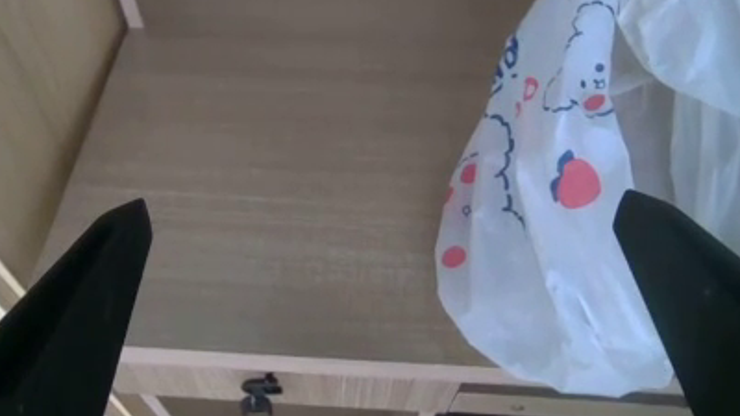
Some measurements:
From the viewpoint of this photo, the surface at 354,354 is 40.9 cm away.
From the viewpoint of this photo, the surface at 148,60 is 57.2 cm away.
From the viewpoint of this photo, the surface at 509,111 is 41.9 cm away.
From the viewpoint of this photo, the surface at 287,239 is 46.3 cm away.
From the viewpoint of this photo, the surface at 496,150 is 42.0 cm away.
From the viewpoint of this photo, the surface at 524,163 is 36.4 cm away.
